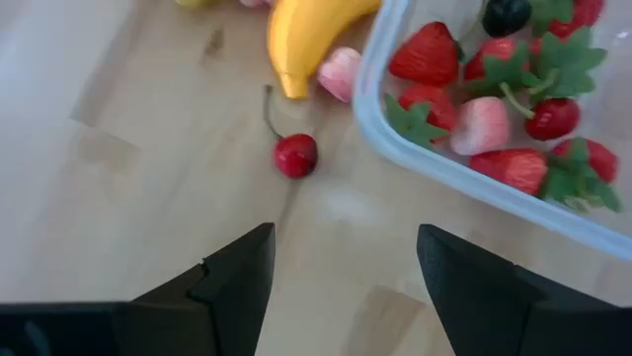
Q: With scissors working down from the picture's top, which of the pink fruit seen at 481,133 or the strawberry seen at 425,60 do they reach first? Return JSON.
A: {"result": "the strawberry"}
Q: One person says the smooth curved banana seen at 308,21 is left of the pink fruit seen at 481,133 in the camera view; another says right. Which word did the mistaken person use: right or left? Return JSON.
A: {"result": "right"}
Q: Splitting the photo into two halves along a vertical line through the gripper, is the strawberry seen at 425,60 found in the left or right part? Return JSON.
A: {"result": "right"}
Q: Loading items starting from the right side of the image, is the pink fruit seen at 481,133 loaded after or before the cherry seen at 294,148? Return JSON.
A: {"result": "before"}
Q: A cursor meant for the cherry seen at 294,148 was placed on the strawberry seen at 425,60 by mistake. Which direction, as seen in this photo, corrects it: right or left? Return JSON.
A: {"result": "left"}
